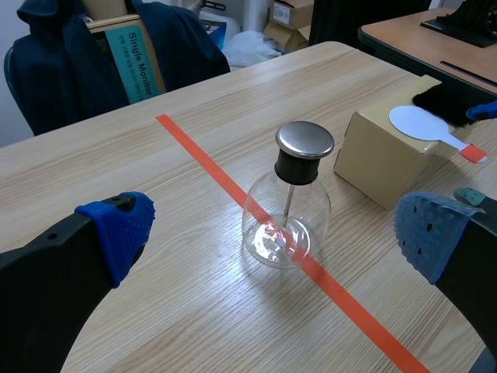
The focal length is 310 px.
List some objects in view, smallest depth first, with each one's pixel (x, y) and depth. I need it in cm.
orange tape strip: [403, 358], 28.4 cm
clear glass bottle: [286, 212], 28.7 cm
orange tape strip: [474, 154], 32.4 cm
white round paddle: [413, 121], 36.1 cm
beige cardboard box: [383, 162], 37.4 cm
black fluffy brush: [452, 103], 38.0 cm
dark blue jacket: [60, 77], 51.8 cm
brown cardboard box: [125, 41], 54.7 cm
black monitor stand: [474, 22], 82.6 cm
brown cardboard box: [288, 40], 209.6 cm
white plastic bag: [247, 48], 212.5 cm

